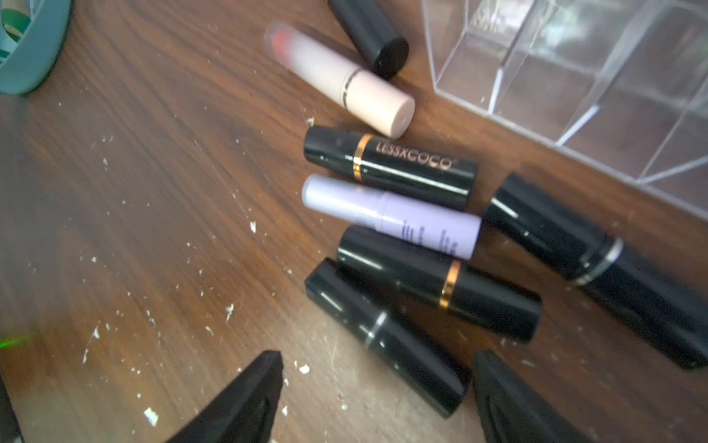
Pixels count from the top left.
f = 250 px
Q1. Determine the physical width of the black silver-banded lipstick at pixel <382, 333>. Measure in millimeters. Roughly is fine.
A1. 18 mm

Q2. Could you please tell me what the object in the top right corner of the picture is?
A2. It is a clear plastic organizer with divided compartments.

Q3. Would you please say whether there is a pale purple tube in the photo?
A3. Yes, there is a pale purple tube near the middle of the photo.

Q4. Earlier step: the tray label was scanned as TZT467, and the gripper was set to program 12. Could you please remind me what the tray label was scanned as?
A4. It was TZT467.

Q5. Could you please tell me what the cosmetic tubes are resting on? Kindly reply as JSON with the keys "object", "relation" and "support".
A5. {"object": "cosmetic tubes", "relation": "on", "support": "brown wooden surface"}

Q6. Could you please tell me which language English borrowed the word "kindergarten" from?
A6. English borrowed the word "kindergarten" from German.

